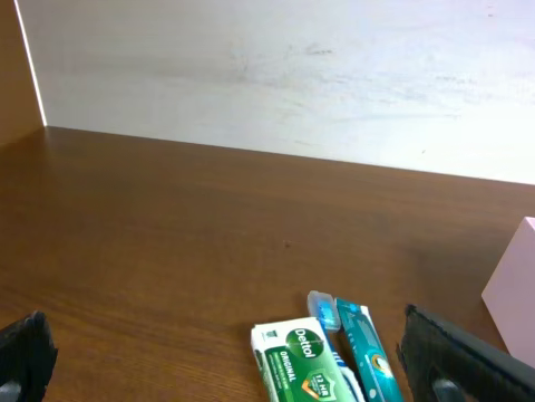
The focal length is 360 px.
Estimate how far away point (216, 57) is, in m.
0.589
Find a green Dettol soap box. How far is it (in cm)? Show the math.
Pixel: (300, 372)
Edges: (263, 379), (332, 353)
Apparent span = √((332 − 263)² + (379 − 353)²) = 74 px
Real span ≈ 5.2 cm
Distance = focal length × real span / apparent span = 360 × 5.2 / 74 = 25.3 cm
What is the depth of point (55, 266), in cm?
38.0
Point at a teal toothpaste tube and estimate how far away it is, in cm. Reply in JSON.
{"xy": [359, 329], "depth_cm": 29.1}
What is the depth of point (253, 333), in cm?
28.0
